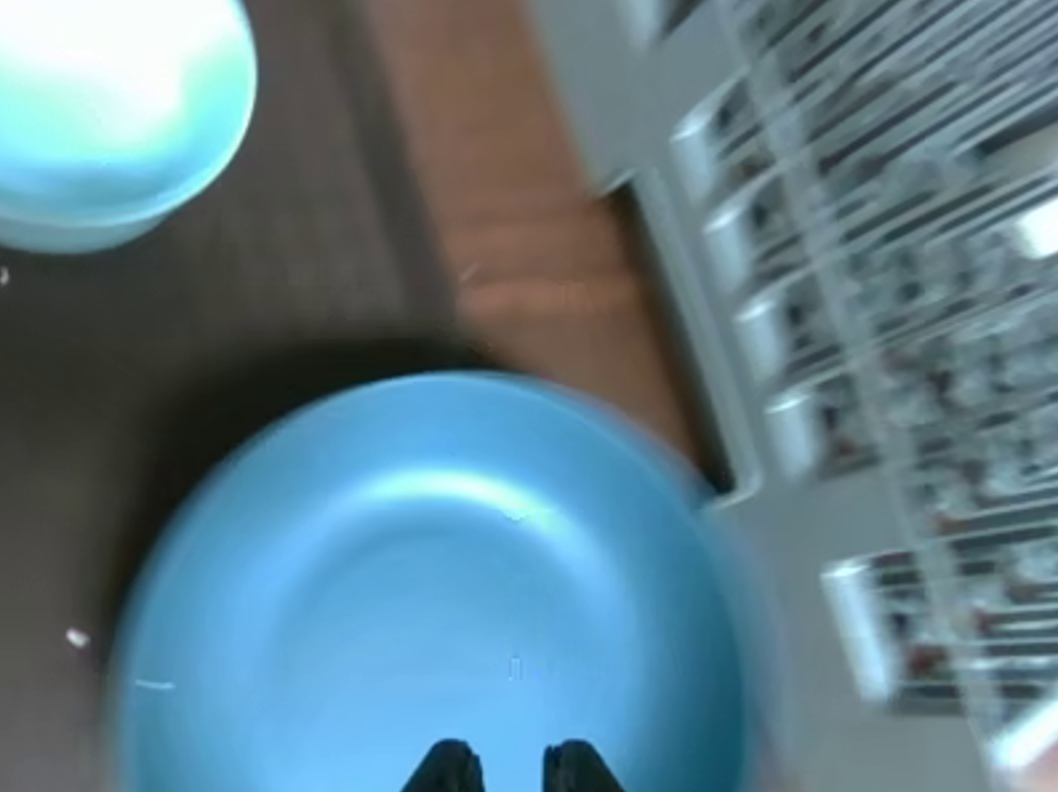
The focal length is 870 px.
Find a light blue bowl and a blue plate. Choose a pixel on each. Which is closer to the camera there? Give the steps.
Light blue bowl: pixel (46, 108), depth ≈ 28.3 cm
Blue plate: pixel (435, 574), depth ≈ 31.9 cm
Comparison: 28.3 < 31.9
Answer: light blue bowl
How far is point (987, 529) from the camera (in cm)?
47.8
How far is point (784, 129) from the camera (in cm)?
31.8
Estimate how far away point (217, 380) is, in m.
0.296
